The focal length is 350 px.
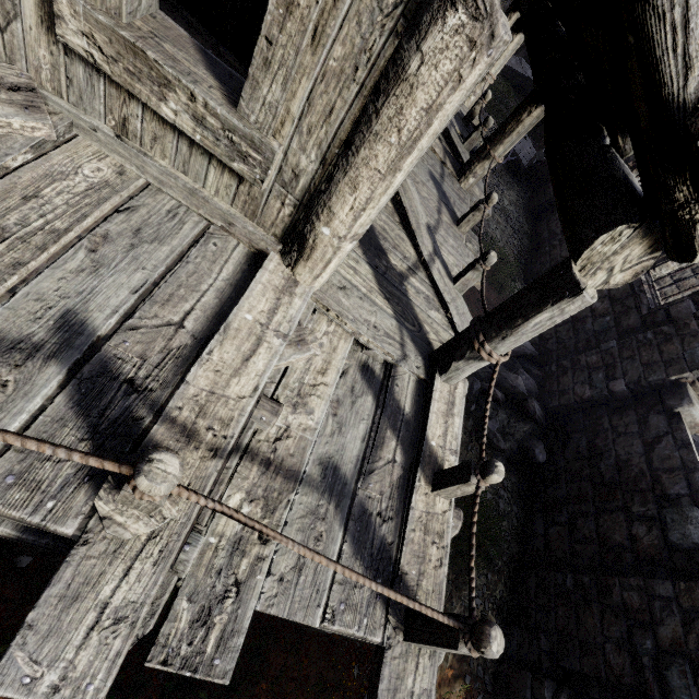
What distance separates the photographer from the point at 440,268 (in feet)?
16.2

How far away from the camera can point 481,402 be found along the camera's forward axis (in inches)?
309

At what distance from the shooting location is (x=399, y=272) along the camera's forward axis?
14.5 ft

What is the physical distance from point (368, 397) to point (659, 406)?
6.53 meters

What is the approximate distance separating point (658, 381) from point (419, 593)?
670 centimetres

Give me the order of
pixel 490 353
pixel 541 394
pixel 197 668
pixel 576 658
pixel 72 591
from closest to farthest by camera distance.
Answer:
pixel 72 591
pixel 197 668
pixel 490 353
pixel 576 658
pixel 541 394

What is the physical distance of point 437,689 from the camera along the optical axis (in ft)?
16.3

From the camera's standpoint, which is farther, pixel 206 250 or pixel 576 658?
pixel 576 658

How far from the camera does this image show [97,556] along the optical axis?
1.83 metres

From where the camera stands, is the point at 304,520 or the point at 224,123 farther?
the point at 304,520

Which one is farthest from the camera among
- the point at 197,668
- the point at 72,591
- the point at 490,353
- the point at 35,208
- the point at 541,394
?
the point at 541,394

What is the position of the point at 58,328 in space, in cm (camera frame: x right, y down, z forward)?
(-174, -13, 208)

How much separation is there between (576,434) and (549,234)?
27.9 feet

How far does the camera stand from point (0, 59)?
2.31 metres

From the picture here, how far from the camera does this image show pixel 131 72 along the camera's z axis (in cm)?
212

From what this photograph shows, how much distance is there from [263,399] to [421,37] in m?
2.41

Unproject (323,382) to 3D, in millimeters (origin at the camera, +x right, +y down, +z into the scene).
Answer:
(-238, 308, 3236)

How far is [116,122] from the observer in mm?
2498

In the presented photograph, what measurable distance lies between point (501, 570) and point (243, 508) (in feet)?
20.2

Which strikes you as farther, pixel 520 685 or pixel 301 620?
pixel 520 685

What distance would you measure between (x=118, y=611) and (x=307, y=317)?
2334 mm

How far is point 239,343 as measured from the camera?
262cm

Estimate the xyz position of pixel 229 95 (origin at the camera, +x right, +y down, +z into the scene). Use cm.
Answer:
(-78, -165, 227)
